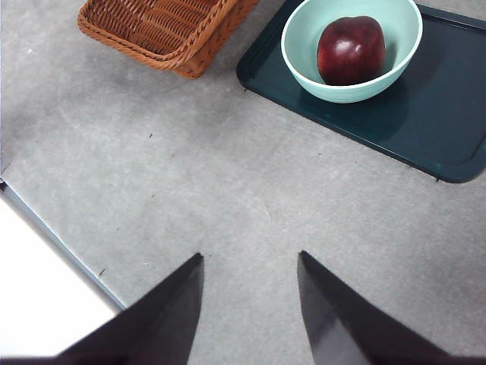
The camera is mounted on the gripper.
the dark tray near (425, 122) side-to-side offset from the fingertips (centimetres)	right 15.9
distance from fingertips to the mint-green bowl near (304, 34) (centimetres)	28.4
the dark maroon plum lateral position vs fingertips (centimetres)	right 8.6
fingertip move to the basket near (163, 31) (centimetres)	left 11.1; up 9.2; forward 38.3
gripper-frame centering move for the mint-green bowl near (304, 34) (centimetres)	right 5.4; up 8.4
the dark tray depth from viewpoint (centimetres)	31.1
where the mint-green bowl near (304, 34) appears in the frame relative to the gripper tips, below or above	above
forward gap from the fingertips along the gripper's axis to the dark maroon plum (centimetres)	21.3
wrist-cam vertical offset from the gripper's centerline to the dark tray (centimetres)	up 0.9
